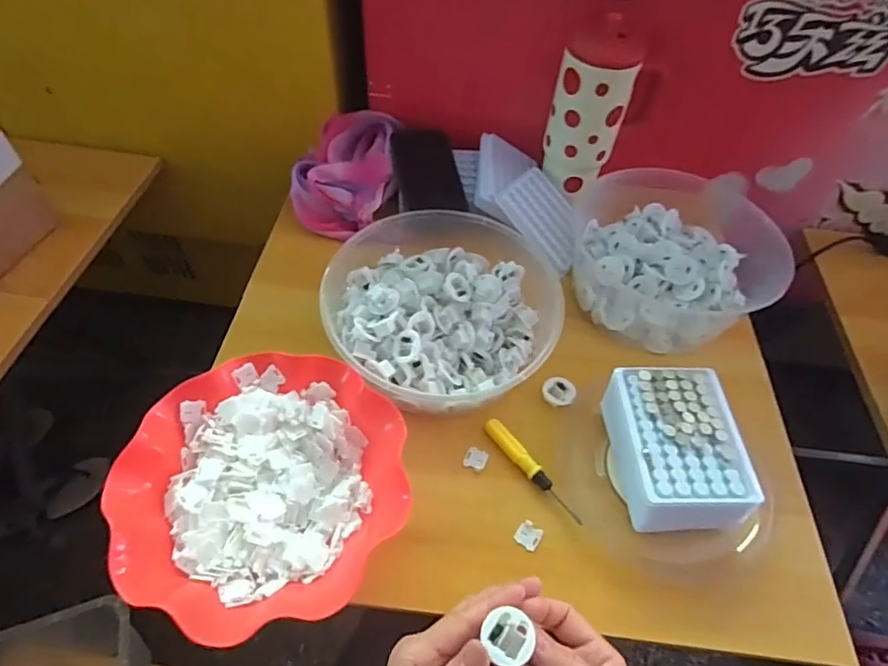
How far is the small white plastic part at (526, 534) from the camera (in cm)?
46.2
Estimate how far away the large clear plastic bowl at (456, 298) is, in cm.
55.4
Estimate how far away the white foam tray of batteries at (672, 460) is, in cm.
48.0
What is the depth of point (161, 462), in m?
0.407
